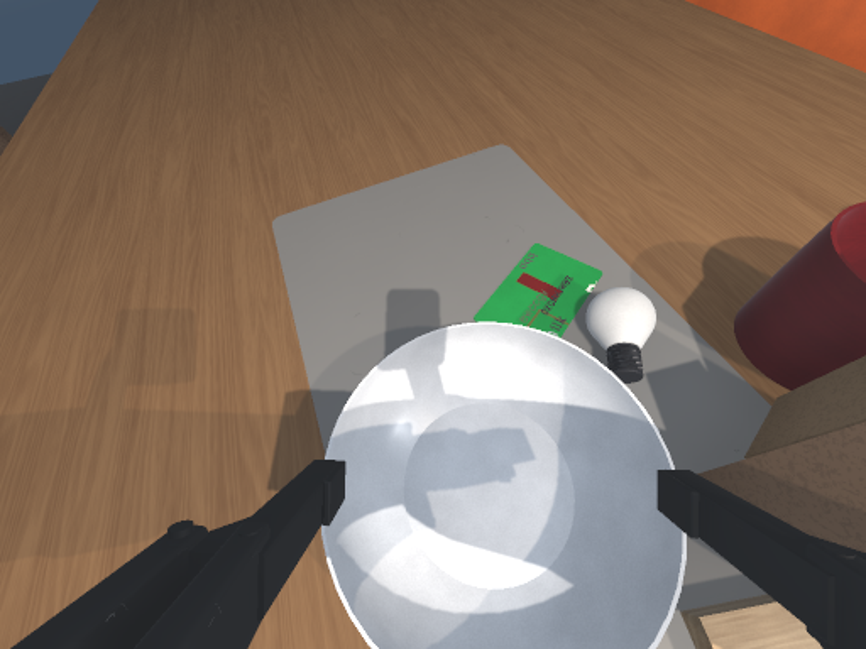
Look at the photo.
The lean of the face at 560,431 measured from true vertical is 57°.
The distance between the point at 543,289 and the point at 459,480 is 14 cm.
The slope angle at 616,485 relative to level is 47°.
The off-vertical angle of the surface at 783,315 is 3°.
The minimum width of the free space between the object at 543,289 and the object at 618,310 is 1 cm.
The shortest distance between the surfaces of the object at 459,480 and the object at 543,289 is 3 cm.
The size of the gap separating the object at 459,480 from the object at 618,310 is 2 cm.
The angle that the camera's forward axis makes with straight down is 33°.
